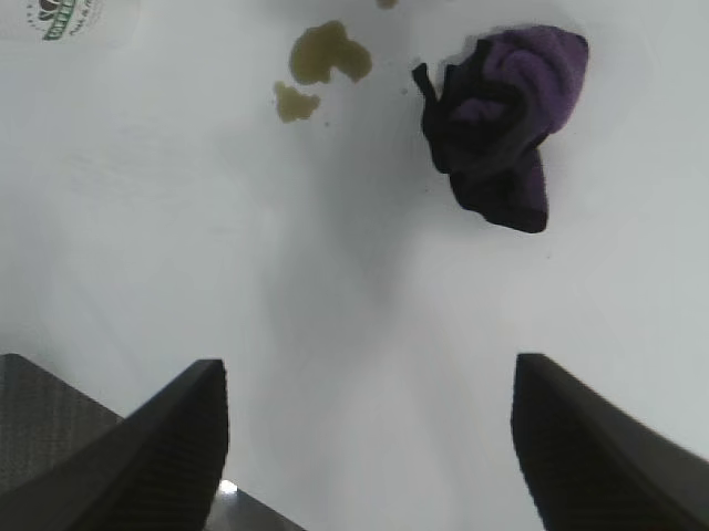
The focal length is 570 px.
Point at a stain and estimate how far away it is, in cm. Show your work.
Location: (324, 49)
Edges: (328, 22), (331, 74)
Span in the image = √((331 − 328)² + (74 − 22)²) = 52 px
Physical span ≈ 2.9 cm
Distance = focal length × physical span / span in the image = 570 × 2.9 / 52 = 31.8 cm
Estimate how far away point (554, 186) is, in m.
0.28
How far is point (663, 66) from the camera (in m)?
0.26
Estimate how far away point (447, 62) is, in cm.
29.8
